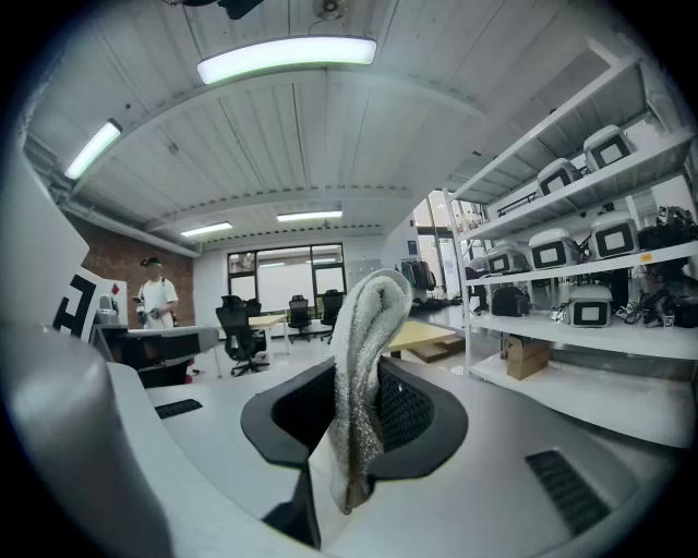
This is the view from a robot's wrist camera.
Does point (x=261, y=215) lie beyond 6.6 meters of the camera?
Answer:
No.
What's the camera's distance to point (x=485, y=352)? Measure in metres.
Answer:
1.77 meters.
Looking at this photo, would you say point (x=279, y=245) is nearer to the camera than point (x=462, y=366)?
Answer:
No.
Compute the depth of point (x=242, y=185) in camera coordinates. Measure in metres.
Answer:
2.15 meters.
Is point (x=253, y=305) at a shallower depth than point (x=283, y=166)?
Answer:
No.
